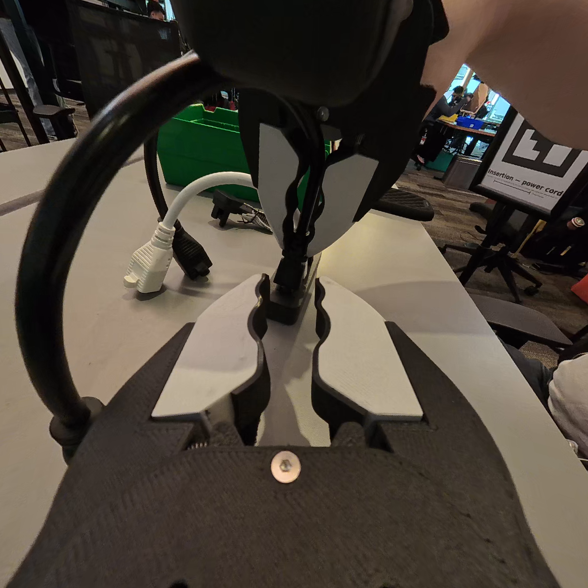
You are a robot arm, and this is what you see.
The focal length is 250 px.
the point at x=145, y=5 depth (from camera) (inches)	81.6
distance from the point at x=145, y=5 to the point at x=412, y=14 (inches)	130.4
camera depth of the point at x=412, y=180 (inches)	144.2
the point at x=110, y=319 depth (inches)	8.1
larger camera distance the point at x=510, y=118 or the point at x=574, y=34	point at x=510, y=118
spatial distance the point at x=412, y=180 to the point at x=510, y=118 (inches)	137.3
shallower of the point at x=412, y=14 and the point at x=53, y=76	point at x=412, y=14
